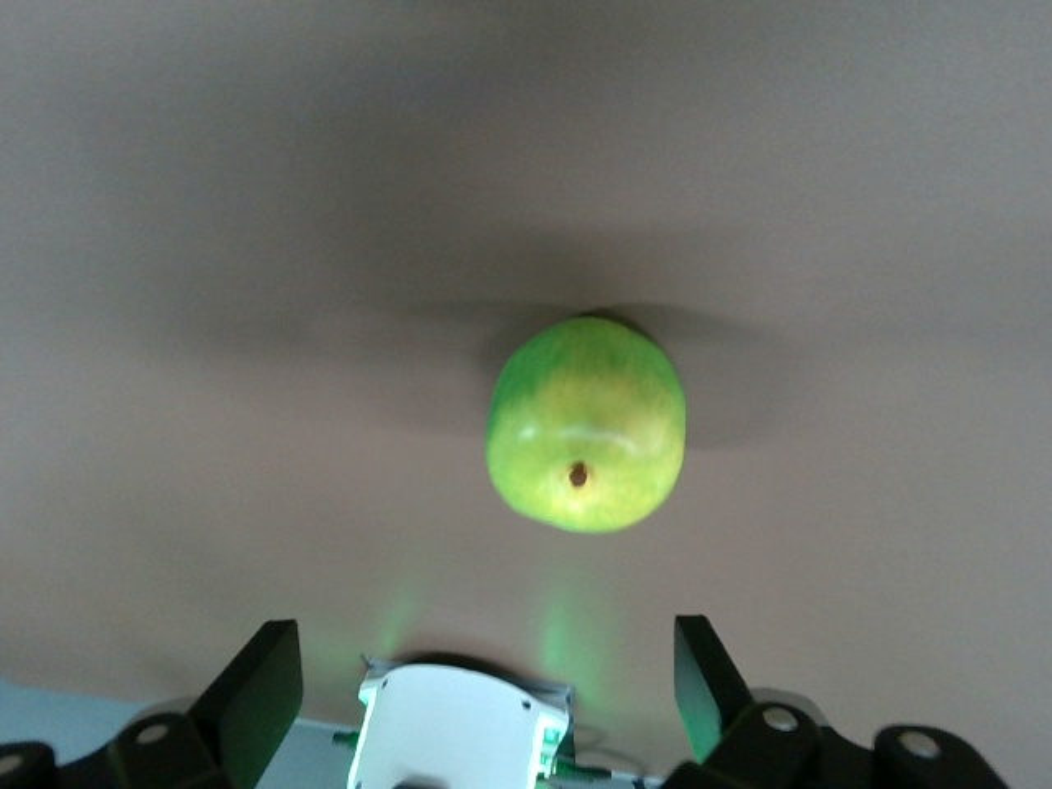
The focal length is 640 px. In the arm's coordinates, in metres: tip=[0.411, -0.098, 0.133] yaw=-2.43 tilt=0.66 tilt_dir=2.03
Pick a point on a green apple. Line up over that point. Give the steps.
Green apple: pixel (585, 434)
Spot straight below the gripper: (545, 387)
Error right in the picture: about 0.018 m
Error up in the picture: about -0.007 m
Picture right, in the arm's axes = (cos(yaw), sin(yaw)) = (cos(-2.43), sin(-2.43)) = (-0.757, -0.653)
Picture up, in the arm's axes = (-sin(yaw), cos(yaw)) = (0.653, -0.757)
Move = error right * picture right + error up * picture up = 0.018 * (-0.757, -0.653) + (-0.007) * (0.653, -0.757) = (-0.018, -0.006) m
New position = tip + move = (0.411, -0.098) + (-0.018, -0.006) = (0.393, -0.104) m
Distance to move = sqrt((-0.018)^2 + (-0.006)^2) = 0.019 m
Lined up to begin with (within 0.02 m)? 0.019 < 0.02, so yes
